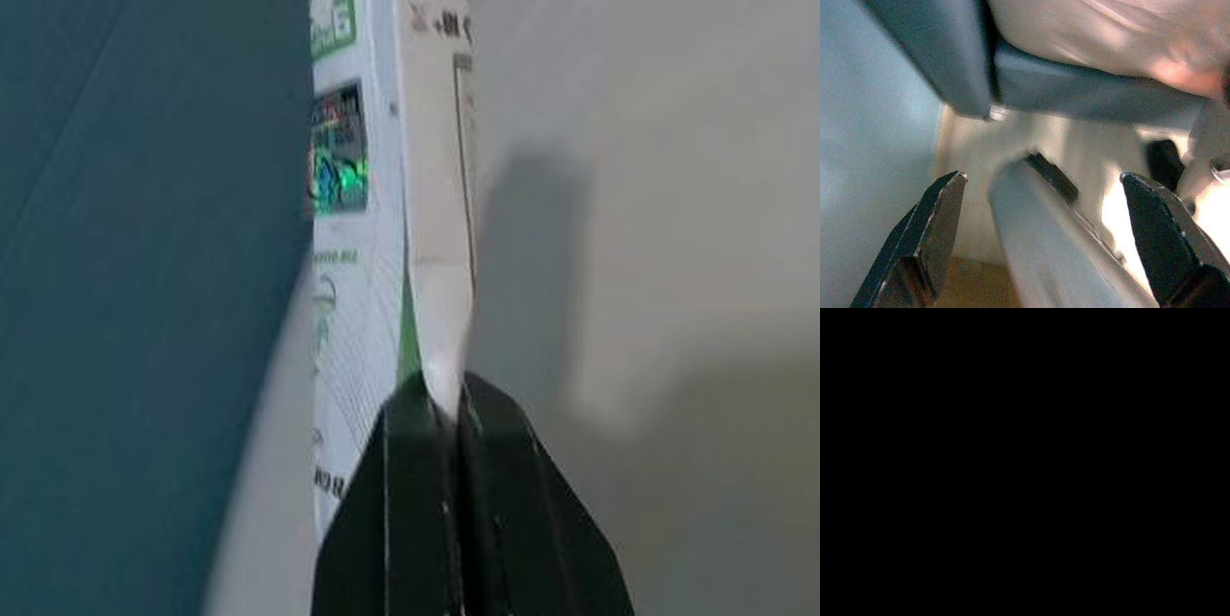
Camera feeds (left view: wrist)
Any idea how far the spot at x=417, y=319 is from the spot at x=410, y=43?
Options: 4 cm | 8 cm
4 cm
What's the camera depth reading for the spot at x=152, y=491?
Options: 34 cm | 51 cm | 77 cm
34 cm
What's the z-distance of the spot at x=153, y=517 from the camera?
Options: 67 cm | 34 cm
34 cm
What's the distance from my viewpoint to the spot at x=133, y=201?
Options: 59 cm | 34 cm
34 cm
